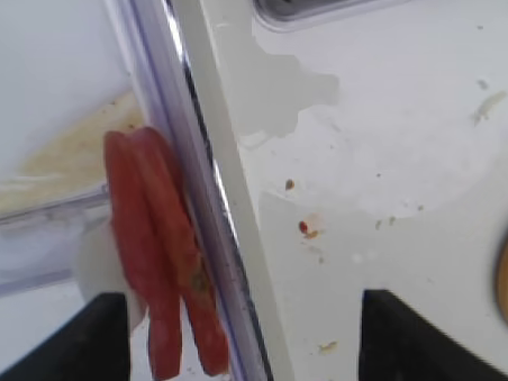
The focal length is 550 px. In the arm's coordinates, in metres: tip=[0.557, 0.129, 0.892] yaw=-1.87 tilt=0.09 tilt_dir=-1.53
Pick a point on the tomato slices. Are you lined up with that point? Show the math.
Tomato slices: pixel (162, 264)
Where the gripper would land: (219, 184)
Gap right in the image ≈ -0.022 m
Gap up in the image ≈ -0.015 m
Image right, in the arm's axes = (cos(yaw), sin(yaw)) = (cos(-1.87), sin(-1.87)) = (-0.295, -0.956)
Image up, in the arm's axes = (-sin(yaw), cos(yaw)) = (0.956, -0.295)
Move = gap right × image right + gap up × image up = -0.022 × (-0.295, -0.956) + (-0.015) × (0.956, -0.295) = (-0.008, 0.025) m
New position = tip + move = (0.557, 0.129) + (-0.008, 0.025) = (0.549, 0.154) m
Length of the move = √((-0.008)² + 0.025²) = 0.026 m
Lined up (within 0.02 m)? 0.026 ≥ 0.02, so no
